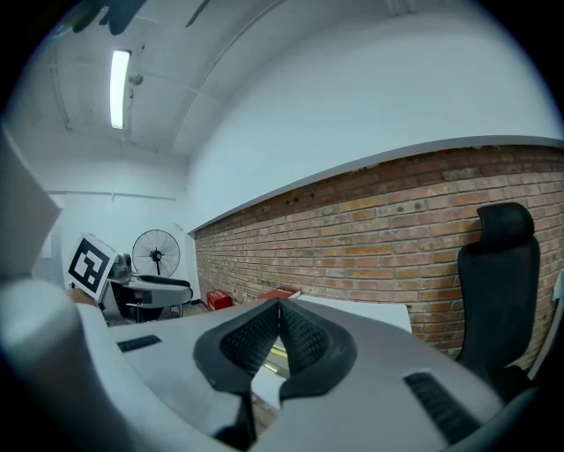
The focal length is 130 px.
Operator: Quick check: how far is pixel (339,128) from pixel (219,305)?
[A] 148.8 inches
[B] 14.6 inches
[C] 31.6 inches
[D] 68.6 inches
Robot: [D] 68.6 inches
Operator: How far apart, point to point, are pixel (340,152) and pixel (232,121)?
[A] 76.3 inches
[B] 108.8 inches
[C] 155.2 inches
[D] 53.5 inches
Robot: [D] 53.5 inches
Operator: What's the camera depth reading for pixel (330,217)?
[A] 27.3 inches
[B] 17.8 inches
Robot: [A] 27.3 inches
Operator: So how far away from us is pixel (219,305) in this picture?
[A] 48.0 inches
[B] 26.2 inches
Robot: [A] 48.0 inches
Operator: Find the difference in distance from the camera, pixel (175,263) versus pixel (339,128).
[A] 113.9 inches
[B] 26.6 inches
[C] 43.2 inches
[D] 70.1 inches
Robot: [C] 43.2 inches
Operator: Pixel (340,152) — depth?
[A] 41.6 inches
[B] 20.7 inches
Robot: [B] 20.7 inches
Operator: At what distance from the camera does pixel (314,133) appear?
[A] 78.5 inches
[B] 23.7 inches
[C] 43.2 inches
Robot: [B] 23.7 inches
Operator: At what distance from the camera does pixel (232,121) appear?
[A] 47.4 inches
[B] 26.6 inches
Robot: [A] 47.4 inches
